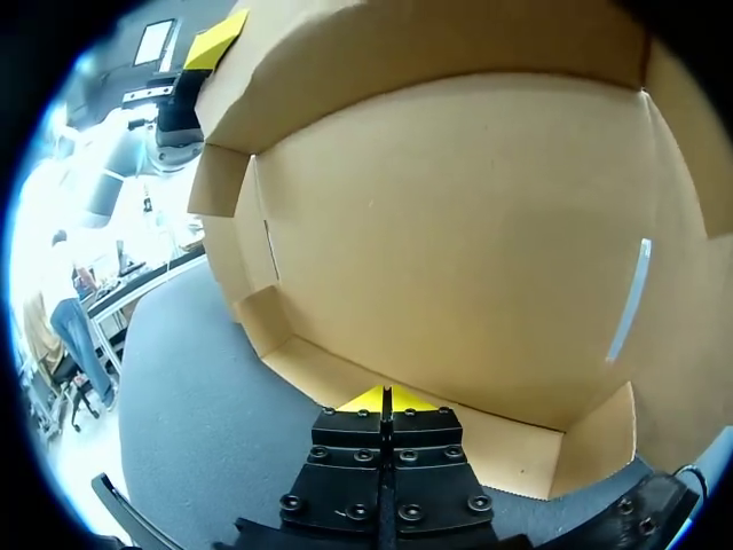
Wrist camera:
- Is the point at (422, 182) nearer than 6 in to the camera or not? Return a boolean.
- True
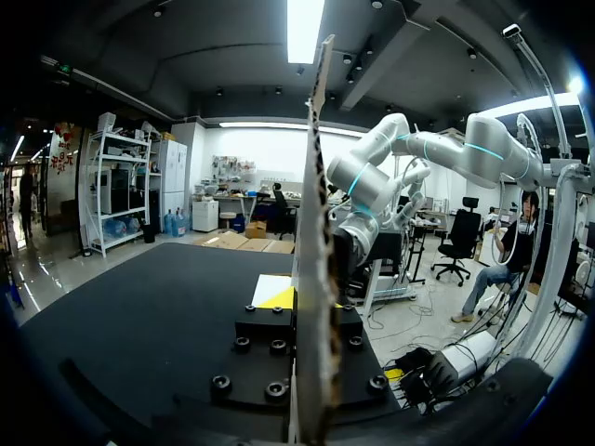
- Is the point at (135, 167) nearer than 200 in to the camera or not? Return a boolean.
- True
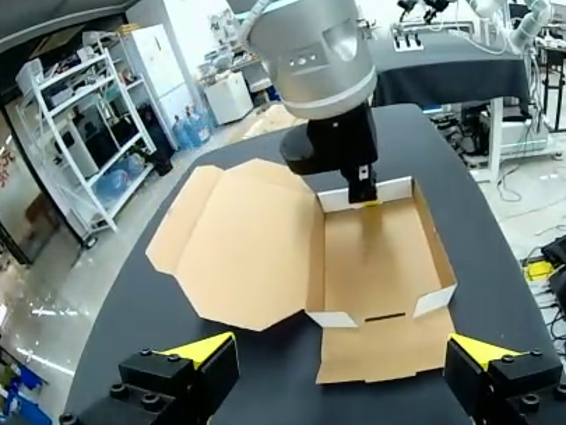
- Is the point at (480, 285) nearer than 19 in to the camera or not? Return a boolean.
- True
